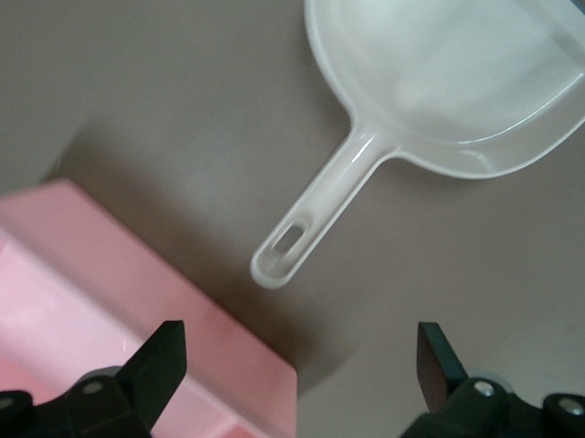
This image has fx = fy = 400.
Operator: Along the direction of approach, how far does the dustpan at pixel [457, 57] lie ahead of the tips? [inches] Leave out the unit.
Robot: 6.3
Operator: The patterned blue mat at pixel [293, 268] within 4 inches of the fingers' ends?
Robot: Patterned blue mat not visible
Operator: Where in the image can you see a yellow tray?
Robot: No yellow tray in view
